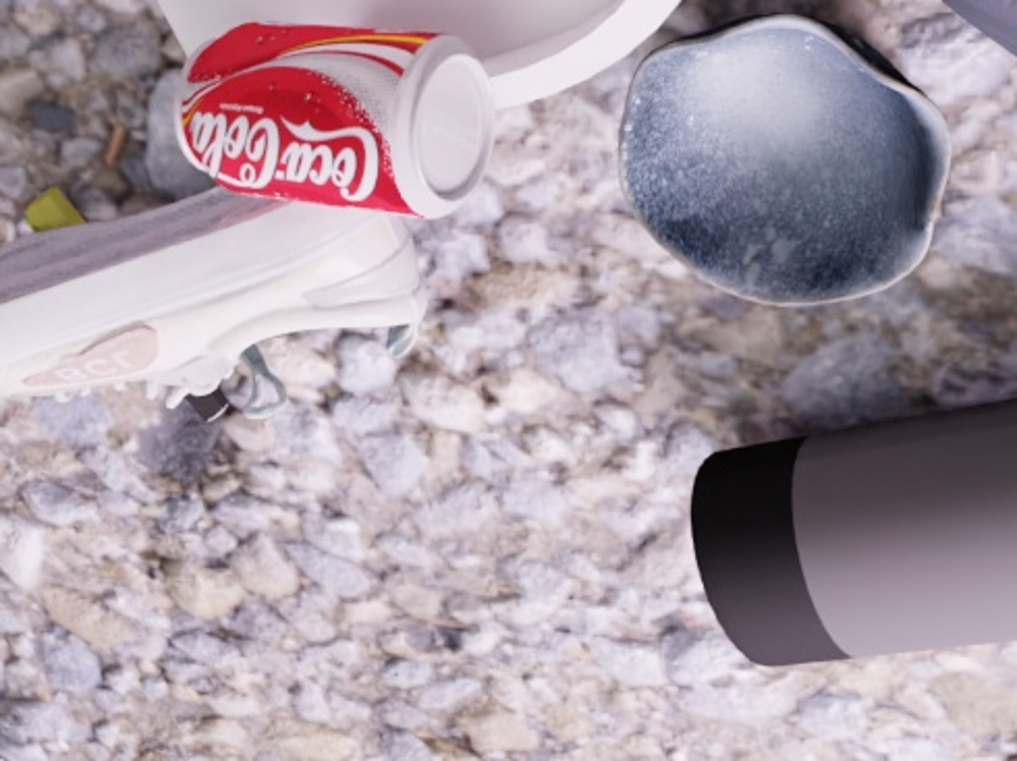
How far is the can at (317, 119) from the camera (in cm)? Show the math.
Opposite edges: (182, 99), (493, 139)
True size across the view ≈ 11.2 cm
Apparent size = √((493 − 182)² + (139 − 99)²) = 314 px
Focal length ≈ 1900 px
Distance from the camera = focal length × true size ÷ apparent size = 1900 × 11.2 ÷ 314 = 67.8 cm
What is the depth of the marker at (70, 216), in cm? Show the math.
Opposite edges: (42, 193), (217, 423)
True size across the view ≈ 12.7 cm
Apparent size = √((217 − 42)² + (423 − 193)²) = 289 px
Distance from the camera = focal length × true size ÷ apparent size = 1900 × 12.7 ÷ 289 = 83.5 cm
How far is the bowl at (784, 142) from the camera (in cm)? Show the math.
Opposite edges: (618, 154), (952, 154)
True size across the view ≈ 11.4 cm
Apparent size = 952 − 618 = 334 px
Distance from the camera = focal length × true size ÷ apparent size = 1900 × 11.4 ÷ 334 = 64.9 cm
